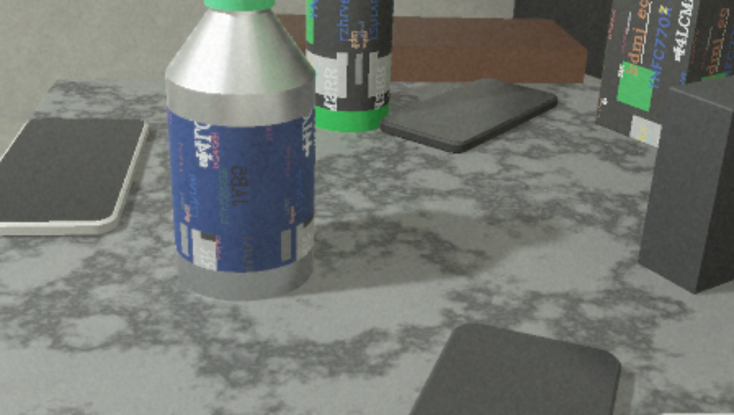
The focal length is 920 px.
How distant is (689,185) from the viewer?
433 millimetres

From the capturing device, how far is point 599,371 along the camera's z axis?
36.8 centimetres

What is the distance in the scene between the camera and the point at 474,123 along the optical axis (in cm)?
63.5

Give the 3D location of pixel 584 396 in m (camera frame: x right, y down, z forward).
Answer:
(0.084, 0.073, 0.353)

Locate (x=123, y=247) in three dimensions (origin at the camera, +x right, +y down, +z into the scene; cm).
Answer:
(-12.2, 2.0, 47.0)

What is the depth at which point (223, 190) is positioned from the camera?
403mm

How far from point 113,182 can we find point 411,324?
206 mm

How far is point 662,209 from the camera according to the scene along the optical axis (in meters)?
0.450

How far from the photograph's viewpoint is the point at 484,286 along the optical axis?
1.460 ft

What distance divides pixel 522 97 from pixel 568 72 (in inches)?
52.74

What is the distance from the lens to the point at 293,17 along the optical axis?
210.9 cm

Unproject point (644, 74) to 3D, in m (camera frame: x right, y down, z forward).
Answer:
(0.189, -0.091, 0.621)

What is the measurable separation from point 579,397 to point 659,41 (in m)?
0.332

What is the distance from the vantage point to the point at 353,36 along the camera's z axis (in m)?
0.605

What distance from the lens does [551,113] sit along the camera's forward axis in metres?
0.686
